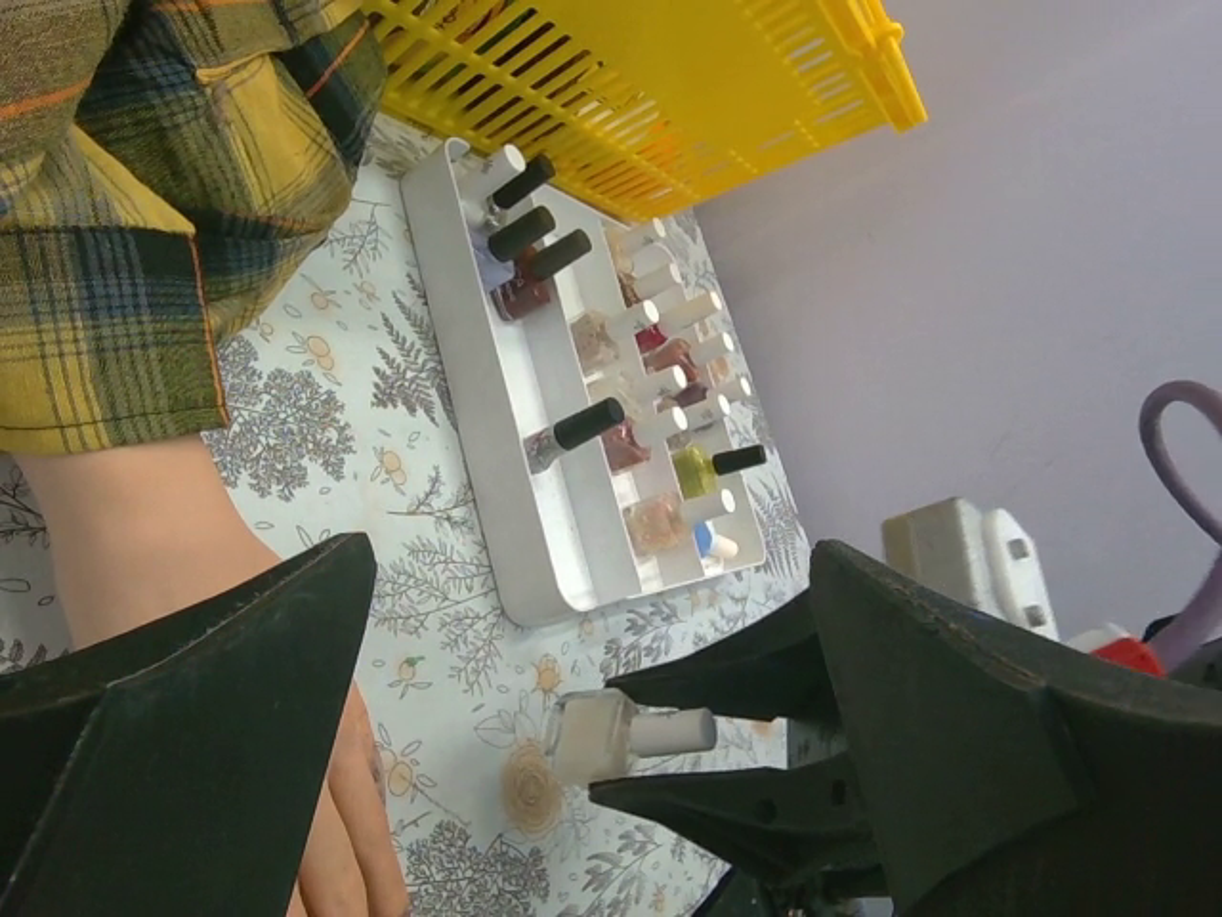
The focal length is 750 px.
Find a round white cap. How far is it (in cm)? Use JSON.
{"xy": [684, 730], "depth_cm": 27.5}
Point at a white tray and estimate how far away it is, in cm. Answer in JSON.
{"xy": [587, 558], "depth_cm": 43.4}
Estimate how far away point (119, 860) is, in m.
0.07
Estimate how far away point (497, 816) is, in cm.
32.4
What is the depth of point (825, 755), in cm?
26.9
